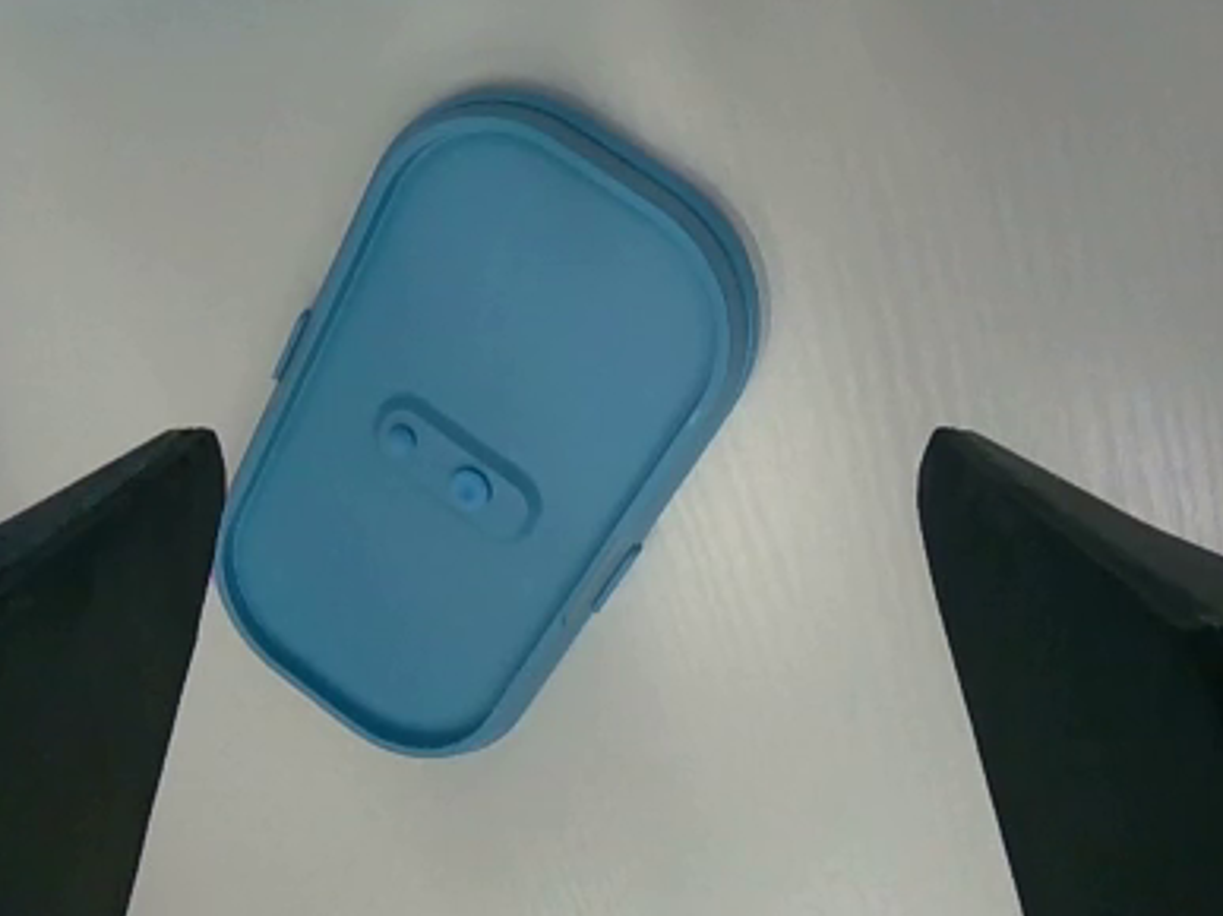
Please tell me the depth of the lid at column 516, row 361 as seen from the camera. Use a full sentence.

From the lens, the lid at column 516, row 361 is about 30 cm away.

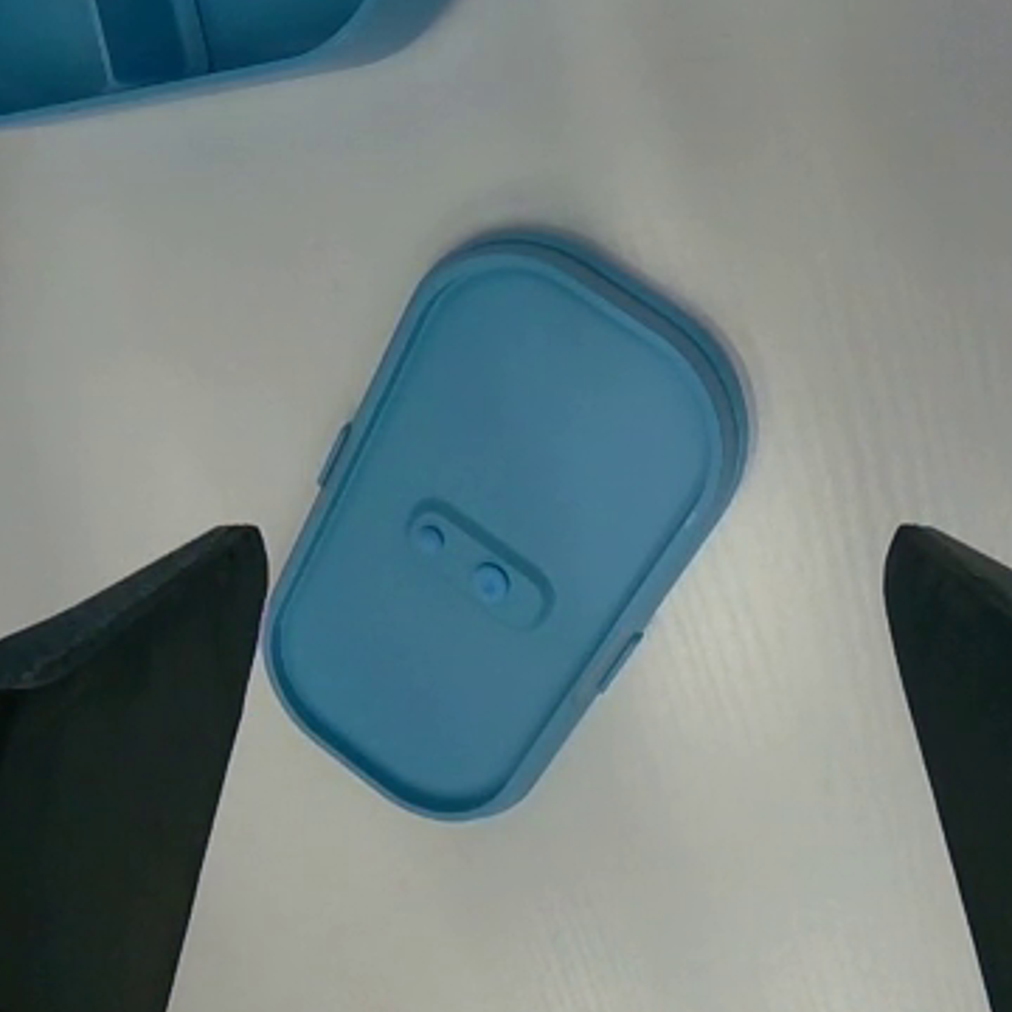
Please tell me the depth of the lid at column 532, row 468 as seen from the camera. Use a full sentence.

From the lens, the lid at column 532, row 468 is about 30 cm away.

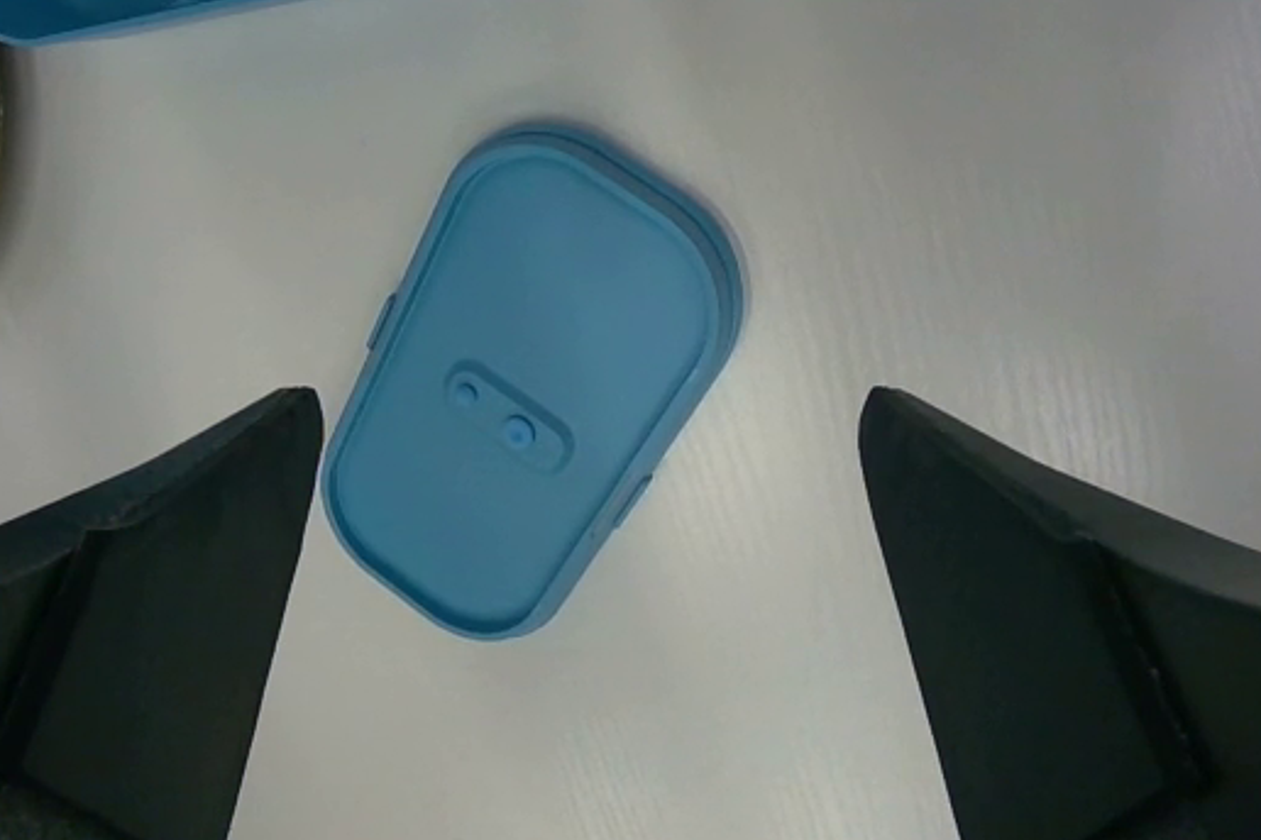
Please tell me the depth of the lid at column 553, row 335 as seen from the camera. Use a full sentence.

From the lens, the lid at column 553, row 335 is about 30 cm away.

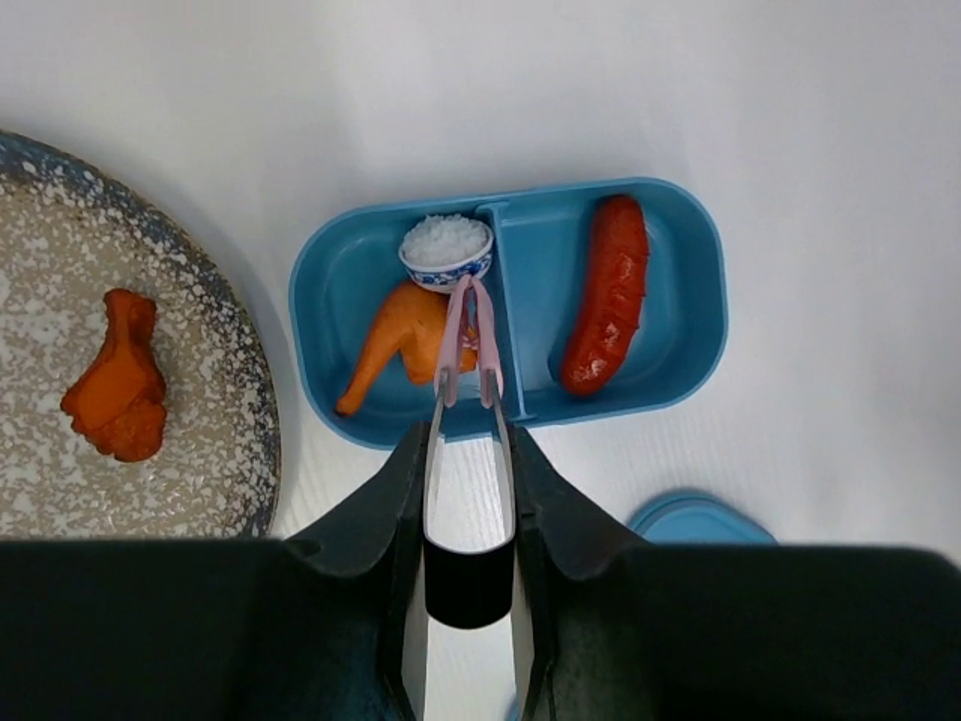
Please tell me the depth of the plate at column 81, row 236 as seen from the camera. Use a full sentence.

From the lens, the plate at column 81, row 236 is about 26 cm away.

